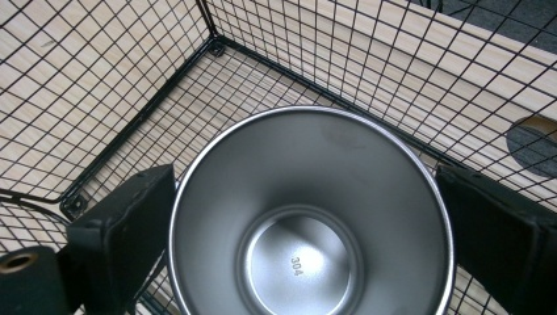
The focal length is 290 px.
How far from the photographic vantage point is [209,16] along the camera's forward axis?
25.3 cm

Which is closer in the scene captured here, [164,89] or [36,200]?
[36,200]

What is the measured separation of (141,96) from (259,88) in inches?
4.15

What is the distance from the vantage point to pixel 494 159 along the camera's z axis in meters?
0.210

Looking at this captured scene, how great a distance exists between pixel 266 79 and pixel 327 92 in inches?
2.20

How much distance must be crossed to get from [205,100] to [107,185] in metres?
0.108

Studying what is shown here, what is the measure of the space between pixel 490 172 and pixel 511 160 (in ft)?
0.064

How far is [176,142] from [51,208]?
0.109m

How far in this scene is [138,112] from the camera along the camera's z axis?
0.249 meters

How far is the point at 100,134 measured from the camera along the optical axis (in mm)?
238

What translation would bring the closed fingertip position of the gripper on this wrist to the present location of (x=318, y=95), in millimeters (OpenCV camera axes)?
(25, -59, 129)

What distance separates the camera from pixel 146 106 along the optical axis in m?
0.251

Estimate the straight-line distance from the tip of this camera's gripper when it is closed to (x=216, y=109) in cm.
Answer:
15.5

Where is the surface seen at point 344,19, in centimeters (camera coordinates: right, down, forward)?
(6.3, -13.1, 26.8)

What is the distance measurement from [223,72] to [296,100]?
0.073 meters

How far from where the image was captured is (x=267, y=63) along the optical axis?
254 millimetres

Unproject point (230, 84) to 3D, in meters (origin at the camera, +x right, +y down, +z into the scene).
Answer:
(-0.042, -0.065, 0.255)

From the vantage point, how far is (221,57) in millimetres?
266

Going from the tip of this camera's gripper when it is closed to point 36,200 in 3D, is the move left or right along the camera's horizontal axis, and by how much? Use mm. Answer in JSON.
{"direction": "left", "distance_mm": 186}

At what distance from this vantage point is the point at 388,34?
25.6cm

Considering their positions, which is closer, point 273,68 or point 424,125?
point 424,125

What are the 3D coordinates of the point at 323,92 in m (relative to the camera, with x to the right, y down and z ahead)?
(0.039, -0.054, 0.240)

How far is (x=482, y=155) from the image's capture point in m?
0.196
